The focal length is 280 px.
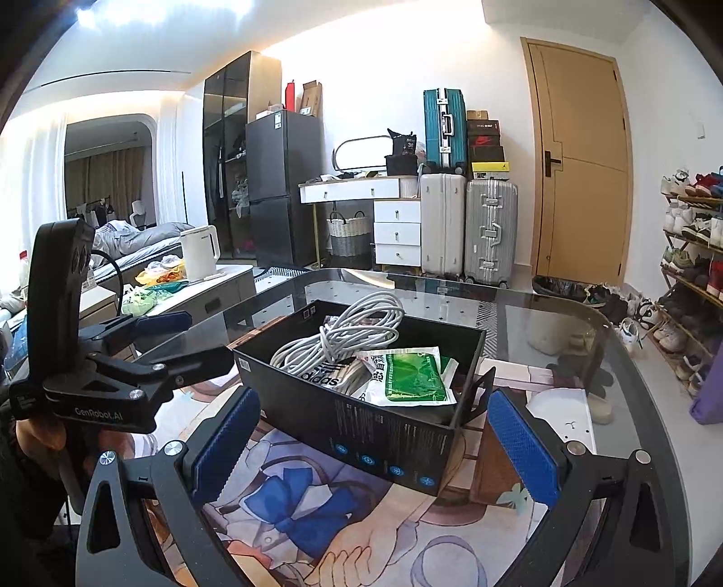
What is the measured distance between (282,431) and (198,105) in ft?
12.092

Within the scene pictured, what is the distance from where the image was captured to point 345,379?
211 mm

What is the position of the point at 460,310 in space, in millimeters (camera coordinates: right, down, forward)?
(148, -3, 469)

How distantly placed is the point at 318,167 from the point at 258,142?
633mm

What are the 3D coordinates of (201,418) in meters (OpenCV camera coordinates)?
(-0.172, 0.104, 0.220)

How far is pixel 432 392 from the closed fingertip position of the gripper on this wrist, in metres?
0.057

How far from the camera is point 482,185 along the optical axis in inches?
60.80

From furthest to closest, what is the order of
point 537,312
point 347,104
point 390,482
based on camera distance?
point 347,104 > point 537,312 > point 390,482

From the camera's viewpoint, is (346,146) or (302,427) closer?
(302,427)

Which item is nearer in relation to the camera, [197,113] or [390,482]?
[390,482]

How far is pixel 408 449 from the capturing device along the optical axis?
14.5cm

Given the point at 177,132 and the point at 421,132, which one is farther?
the point at 177,132

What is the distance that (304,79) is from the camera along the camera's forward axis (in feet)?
6.539

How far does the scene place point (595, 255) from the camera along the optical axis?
1766 mm

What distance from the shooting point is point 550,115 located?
4.747ft

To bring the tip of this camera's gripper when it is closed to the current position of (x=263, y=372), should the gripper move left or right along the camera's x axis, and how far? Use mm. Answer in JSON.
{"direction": "left", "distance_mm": 81}

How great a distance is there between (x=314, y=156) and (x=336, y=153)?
21.1cm

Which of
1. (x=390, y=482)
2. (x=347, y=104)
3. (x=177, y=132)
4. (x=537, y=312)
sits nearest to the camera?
(x=390, y=482)

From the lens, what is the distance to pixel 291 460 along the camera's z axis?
188 millimetres

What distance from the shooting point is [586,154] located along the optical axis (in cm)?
146.1

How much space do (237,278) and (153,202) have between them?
3.263 m

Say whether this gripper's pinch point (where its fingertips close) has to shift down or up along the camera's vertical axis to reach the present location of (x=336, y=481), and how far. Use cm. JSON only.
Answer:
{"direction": "down", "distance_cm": 8.5}

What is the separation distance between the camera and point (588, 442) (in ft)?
0.567

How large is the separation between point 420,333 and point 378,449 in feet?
0.382

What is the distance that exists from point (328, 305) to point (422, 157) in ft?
6.242

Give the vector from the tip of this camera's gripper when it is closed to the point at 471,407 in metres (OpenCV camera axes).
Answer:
(0.065, 0.028, 0.046)

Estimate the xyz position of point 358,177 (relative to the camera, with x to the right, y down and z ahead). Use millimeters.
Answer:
(-130, -1018, 1908)
